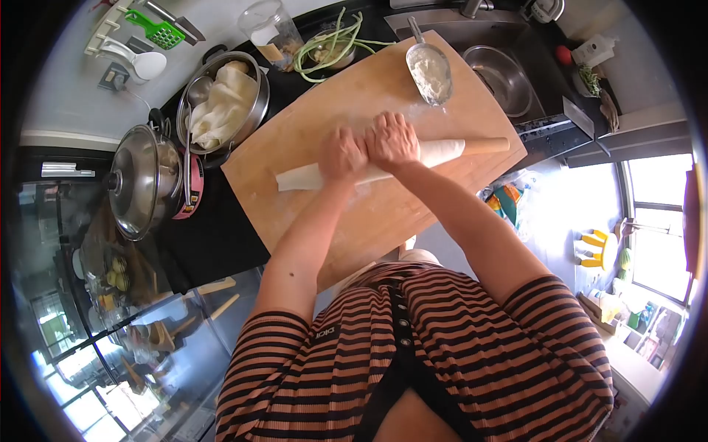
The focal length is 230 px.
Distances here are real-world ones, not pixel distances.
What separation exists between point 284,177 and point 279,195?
0.06 meters

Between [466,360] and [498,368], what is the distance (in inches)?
1.16

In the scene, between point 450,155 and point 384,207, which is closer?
point 450,155

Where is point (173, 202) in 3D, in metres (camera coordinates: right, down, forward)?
(-0.418, -0.044, 0.404)

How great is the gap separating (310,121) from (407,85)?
0.762ft

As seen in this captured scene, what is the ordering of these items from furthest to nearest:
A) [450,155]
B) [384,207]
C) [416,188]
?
1. [384,207]
2. [450,155]
3. [416,188]

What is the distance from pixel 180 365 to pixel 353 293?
1769 millimetres

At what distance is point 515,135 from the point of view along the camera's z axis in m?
0.41

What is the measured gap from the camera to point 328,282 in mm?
495

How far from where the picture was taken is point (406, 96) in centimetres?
43.2

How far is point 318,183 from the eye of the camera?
42.3cm

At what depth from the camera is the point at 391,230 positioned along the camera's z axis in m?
0.47

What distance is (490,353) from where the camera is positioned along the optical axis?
0.453ft

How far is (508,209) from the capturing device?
481 mm

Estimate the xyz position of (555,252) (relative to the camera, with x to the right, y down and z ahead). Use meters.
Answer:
(1.378, 0.209, 1.091)

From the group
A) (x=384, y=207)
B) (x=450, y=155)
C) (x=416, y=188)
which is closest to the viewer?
(x=416, y=188)

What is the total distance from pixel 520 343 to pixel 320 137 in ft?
1.55

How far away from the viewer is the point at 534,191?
106.1 cm

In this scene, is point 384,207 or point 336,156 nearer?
point 336,156

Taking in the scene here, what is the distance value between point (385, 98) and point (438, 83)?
0.12 m

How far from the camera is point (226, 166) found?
48.5cm

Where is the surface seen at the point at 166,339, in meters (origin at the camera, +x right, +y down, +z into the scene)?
(-0.806, 0.503, 0.621)
